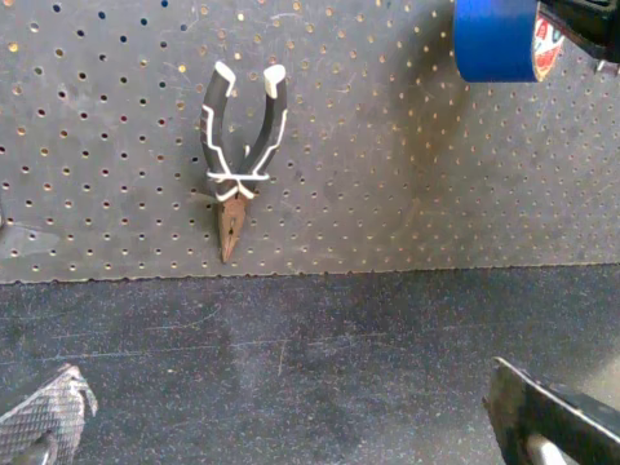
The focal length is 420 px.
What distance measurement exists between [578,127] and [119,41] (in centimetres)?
43.6

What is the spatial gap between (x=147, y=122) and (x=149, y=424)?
0.656ft

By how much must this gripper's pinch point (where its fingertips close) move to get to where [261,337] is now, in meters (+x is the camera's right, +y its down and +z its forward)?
(-0.029, 0.043, 0.216)

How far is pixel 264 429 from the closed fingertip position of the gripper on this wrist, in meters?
0.17

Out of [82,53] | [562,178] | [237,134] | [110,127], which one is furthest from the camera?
[562,178]

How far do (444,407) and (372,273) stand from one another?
0.15 meters

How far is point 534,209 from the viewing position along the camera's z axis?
472mm

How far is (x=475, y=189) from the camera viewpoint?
42.9cm

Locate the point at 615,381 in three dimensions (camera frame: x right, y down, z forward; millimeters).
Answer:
(250, 123, 364)

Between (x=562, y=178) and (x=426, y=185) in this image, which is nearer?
(x=426, y=185)

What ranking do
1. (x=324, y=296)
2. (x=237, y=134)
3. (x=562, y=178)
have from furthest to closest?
1. (x=562, y=178)
2. (x=324, y=296)
3. (x=237, y=134)

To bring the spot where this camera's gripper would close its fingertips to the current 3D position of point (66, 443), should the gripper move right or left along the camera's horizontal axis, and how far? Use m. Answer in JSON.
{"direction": "left", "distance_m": 0.044}

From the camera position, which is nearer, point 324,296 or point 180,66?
point 180,66

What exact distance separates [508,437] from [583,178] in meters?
0.47

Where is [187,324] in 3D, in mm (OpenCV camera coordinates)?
(-92, 69, 307)

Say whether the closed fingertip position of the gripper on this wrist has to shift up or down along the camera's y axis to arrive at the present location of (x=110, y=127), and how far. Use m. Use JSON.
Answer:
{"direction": "up", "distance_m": 0.110}

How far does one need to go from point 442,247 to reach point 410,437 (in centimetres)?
22.2

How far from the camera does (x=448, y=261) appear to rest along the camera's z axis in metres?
0.46

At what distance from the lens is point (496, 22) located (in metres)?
0.28

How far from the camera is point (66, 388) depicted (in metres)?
0.09

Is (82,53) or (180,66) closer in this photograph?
(82,53)

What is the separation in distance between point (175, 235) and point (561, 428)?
0.30 meters

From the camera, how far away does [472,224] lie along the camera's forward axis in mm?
447

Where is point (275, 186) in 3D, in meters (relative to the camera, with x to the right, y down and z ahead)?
(-0.029, -0.038, 0.348)

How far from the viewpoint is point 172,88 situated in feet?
0.95

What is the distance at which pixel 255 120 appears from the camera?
0.32m

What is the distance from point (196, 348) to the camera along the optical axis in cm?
28.9
